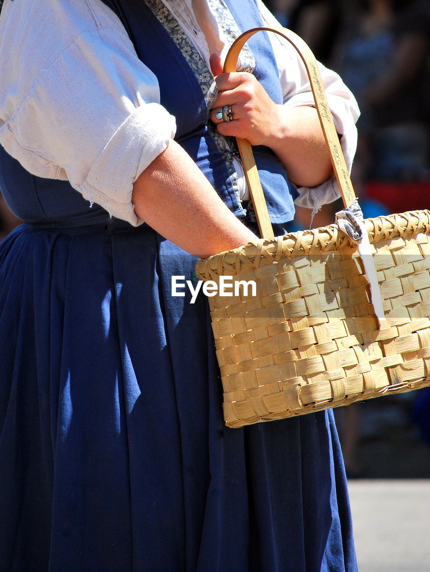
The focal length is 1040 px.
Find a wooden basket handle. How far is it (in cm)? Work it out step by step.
Position in the image: (323, 120)
Edge pixels: (273, 235), (280, 27)
Apparent size = √((280 − 273)² + (235 − 27)²) = 208 px
Physical size ≈ 27.7 cm
Depth = focal length × physical size ÷ apparent size = 1040 × 27.7 ÷ 208 = 138.5 cm
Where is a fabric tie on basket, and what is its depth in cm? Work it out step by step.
Position in the image: (364, 249)
Edge pixels: (348, 207), (386, 327)
Apparent size = √((386 − 348)² + (327 − 207)²) = 126 px
Physical size ≈ 15.6 cm
Depth = focal length × physical size ÷ apparent size = 1040 × 15.6 ÷ 126 = 128.8 cm
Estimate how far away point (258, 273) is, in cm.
127.3
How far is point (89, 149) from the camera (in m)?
1.24
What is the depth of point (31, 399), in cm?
140.8
